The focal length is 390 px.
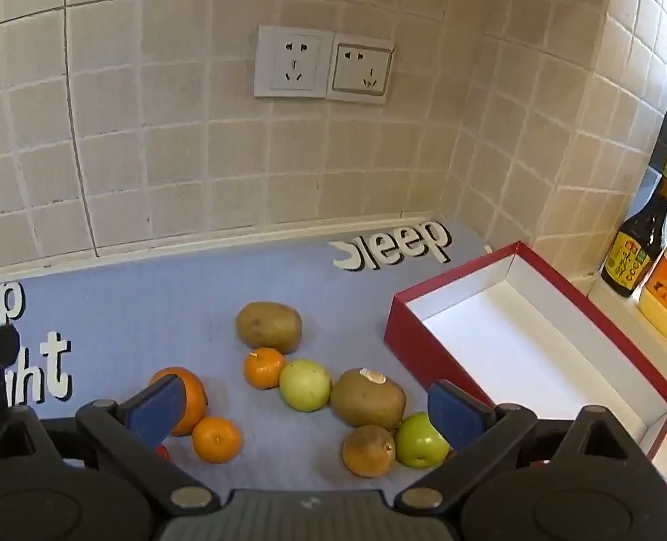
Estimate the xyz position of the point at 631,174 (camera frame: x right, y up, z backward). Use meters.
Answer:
(0.462, 0.151, -0.467)

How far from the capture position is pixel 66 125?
1.069 ft

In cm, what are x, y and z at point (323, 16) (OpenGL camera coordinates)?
(-0.7, 28.2, -37.2)

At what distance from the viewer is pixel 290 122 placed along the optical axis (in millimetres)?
440

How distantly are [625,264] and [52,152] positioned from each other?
0.825 m

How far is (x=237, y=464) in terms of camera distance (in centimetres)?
28.5

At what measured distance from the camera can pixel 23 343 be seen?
324mm

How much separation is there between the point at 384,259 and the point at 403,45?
284 millimetres

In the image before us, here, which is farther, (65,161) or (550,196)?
(550,196)

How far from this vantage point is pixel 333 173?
0.507m

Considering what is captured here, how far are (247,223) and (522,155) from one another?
1.207ft

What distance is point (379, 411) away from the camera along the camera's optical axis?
12.19 inches

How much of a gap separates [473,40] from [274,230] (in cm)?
38.9

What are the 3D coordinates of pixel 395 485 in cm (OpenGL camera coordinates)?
(5.3, -17.6, -28.8)

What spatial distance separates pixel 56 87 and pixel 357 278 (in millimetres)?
418

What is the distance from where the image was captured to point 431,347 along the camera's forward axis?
0.342 meters

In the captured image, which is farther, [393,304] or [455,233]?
[455,233]

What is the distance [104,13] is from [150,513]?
0.419 m

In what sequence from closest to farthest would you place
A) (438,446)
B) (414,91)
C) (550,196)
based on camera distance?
(438,446) → (550,196) → (414,91)

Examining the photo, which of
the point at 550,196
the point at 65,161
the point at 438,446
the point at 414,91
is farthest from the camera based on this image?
the point at 414,91

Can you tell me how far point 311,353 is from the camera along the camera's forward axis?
0.392 metres

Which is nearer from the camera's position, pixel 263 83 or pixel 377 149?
pixel 263 83

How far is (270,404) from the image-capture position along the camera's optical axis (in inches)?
13.31
